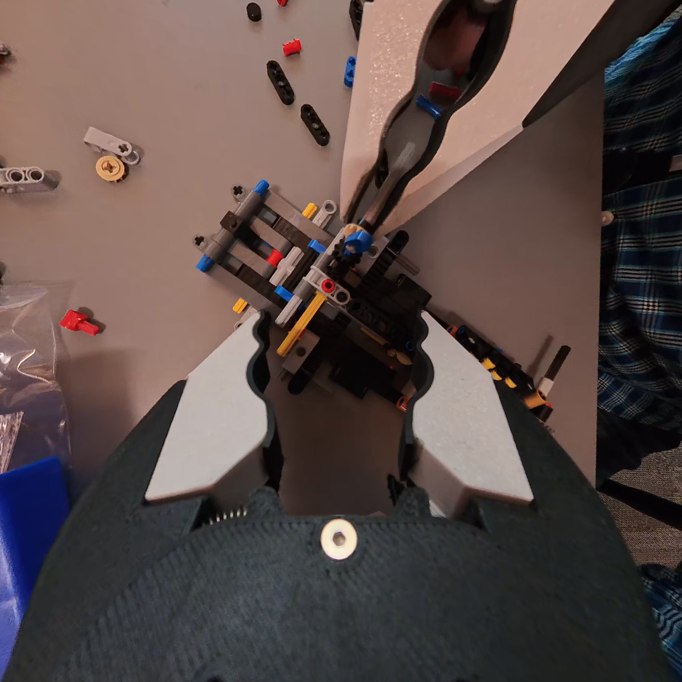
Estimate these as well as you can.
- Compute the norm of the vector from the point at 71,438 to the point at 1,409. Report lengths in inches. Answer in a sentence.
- Between the point at 71,438 and the point at 1,409, the distance is 1.2 inches.
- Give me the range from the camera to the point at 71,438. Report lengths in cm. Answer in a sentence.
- Measured from the camera, the point at 71,438 is 14.1 centimetres away.
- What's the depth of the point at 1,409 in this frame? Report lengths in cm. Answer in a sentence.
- The point at 1,409 is at a depth of 13.3 centimetres.
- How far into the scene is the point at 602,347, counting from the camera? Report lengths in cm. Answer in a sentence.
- Relative to the camera, the point at 602,347 sits at a depth of 23.0 centimetres.
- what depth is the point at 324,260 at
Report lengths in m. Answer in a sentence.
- The camera sees the point at 324,260 at a depth of 0.133 metres.
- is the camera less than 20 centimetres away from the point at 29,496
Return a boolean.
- True
